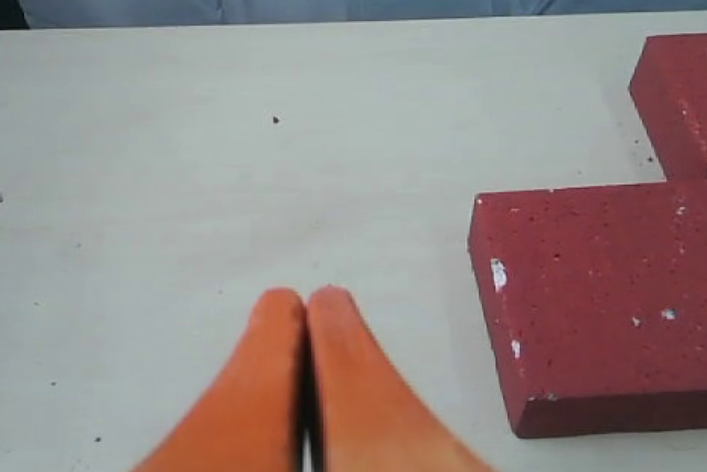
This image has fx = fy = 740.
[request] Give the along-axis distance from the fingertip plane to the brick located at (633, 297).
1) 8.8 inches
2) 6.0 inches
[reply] 1
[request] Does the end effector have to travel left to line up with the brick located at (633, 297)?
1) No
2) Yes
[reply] 1
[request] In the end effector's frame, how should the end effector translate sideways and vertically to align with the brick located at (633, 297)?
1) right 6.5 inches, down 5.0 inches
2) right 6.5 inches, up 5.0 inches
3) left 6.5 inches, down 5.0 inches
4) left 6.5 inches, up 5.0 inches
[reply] 1
